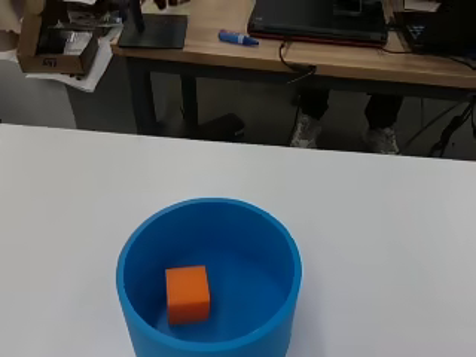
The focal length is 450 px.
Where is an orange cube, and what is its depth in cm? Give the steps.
Location: (186, 293)
Edge pixels: (187, 267), (189, 323)
Span in the image = √((189 - 187)² + (323 - 267)²) = 56 px
Physical span ≈ 5.7 cm
Depth = focal length · physical span / span in the image = 450 · 5.7 / 56 = 45.8 cm
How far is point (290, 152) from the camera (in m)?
0.68
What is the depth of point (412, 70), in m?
1.10
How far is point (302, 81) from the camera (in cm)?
116.5
